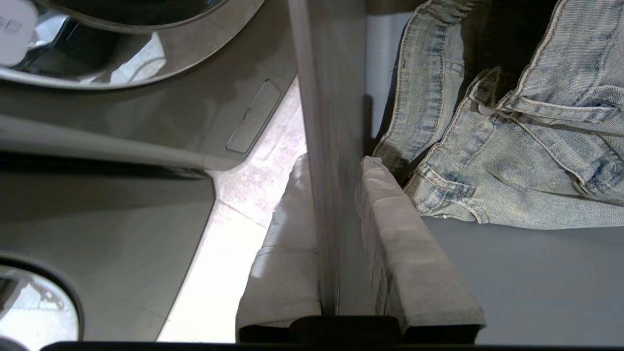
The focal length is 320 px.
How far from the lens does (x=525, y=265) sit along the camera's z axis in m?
0.262

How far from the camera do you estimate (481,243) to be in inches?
10.49

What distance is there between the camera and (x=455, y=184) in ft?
0.876

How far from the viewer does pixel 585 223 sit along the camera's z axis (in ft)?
0.837

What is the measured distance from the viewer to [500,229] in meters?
0.269

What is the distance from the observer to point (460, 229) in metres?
0.273
